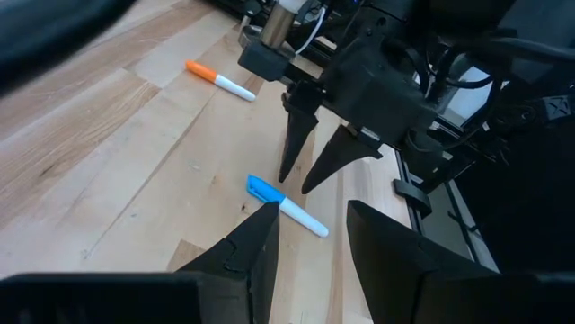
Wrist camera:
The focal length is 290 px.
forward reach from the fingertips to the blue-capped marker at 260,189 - 138 mm
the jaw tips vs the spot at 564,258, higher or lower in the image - higher
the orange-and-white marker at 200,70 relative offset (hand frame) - left: 115 mm, up: 43 mm, forward: 260 mm
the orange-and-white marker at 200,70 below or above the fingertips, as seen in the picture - above
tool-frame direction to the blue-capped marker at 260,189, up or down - down
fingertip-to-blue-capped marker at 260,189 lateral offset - left: 36 mm
